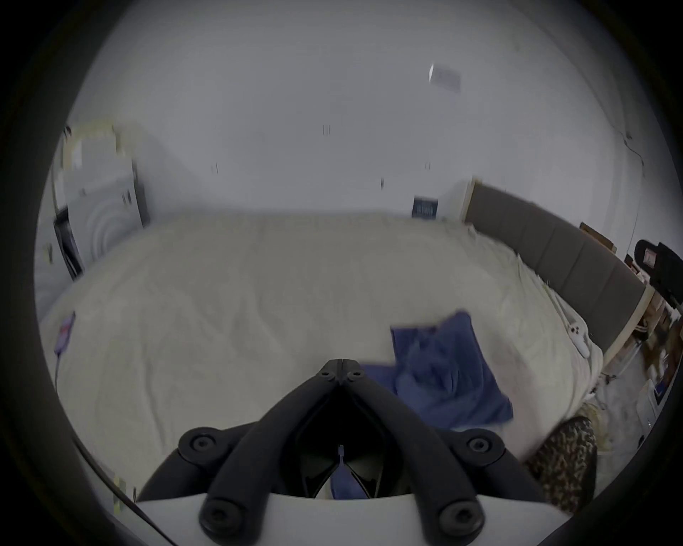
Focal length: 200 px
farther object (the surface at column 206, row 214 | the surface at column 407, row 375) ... the surface at column 206, row 214
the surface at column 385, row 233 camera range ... 79.6 centimeters
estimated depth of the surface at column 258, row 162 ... 92.6 centimeters
